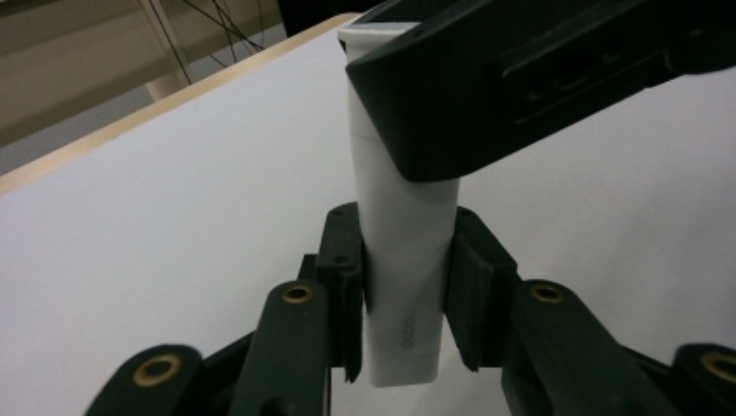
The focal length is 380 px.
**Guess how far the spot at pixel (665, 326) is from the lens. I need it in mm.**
It's about 152 millimeters away.

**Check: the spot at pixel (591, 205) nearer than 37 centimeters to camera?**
Yep.

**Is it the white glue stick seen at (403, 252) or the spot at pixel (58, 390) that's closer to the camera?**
The white glue stick seen at (403, 252), by the look of it.

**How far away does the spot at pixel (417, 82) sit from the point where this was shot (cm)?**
Looks like 5.4 centimeters.

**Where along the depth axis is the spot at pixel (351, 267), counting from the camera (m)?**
0.076 meters, roughly.

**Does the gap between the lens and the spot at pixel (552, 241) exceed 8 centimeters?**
Yep.

